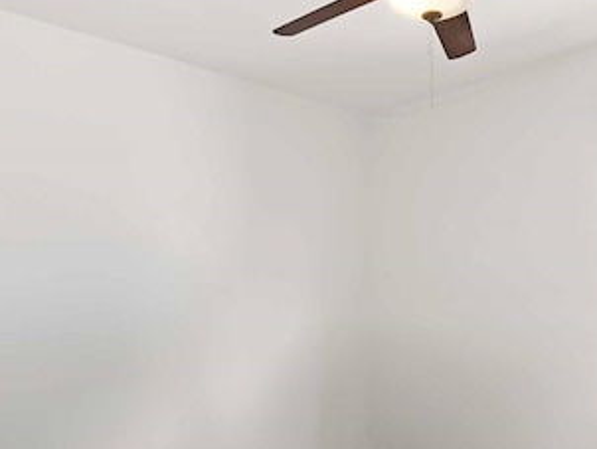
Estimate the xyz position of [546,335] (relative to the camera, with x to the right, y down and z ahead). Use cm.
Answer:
(144, 65, 349)

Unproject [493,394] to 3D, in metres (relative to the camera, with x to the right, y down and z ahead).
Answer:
(1.22, 1.06, 3.72)

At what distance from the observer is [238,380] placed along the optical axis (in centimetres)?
370

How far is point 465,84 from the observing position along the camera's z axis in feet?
13.2

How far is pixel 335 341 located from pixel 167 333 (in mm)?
1333

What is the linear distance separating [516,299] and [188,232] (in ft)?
6.49

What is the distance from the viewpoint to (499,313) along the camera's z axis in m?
3.75

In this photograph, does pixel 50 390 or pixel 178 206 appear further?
pixel 178 206

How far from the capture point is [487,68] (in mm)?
3743

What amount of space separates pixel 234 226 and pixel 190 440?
1267 mm

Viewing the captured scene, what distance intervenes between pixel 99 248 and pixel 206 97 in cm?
111

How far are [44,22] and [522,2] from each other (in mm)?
2226

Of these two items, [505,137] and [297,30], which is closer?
[297,30]

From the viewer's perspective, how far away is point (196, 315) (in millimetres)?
3544

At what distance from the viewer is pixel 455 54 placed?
8.50 feet

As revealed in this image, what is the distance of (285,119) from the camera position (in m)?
4.16

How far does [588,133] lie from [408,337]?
1.75 m

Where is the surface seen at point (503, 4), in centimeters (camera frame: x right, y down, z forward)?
(94, -98, 293)

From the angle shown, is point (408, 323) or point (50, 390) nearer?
point (50, 390)

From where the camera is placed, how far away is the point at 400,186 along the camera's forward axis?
443 centimetres

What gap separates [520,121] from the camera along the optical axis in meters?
3.76

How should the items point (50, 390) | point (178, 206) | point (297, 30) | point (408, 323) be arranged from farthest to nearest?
point (408, 323)
point (178, 206)
point (50, 390)
point (297, 30)

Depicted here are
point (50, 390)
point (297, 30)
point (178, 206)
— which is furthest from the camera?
point (178, 206)
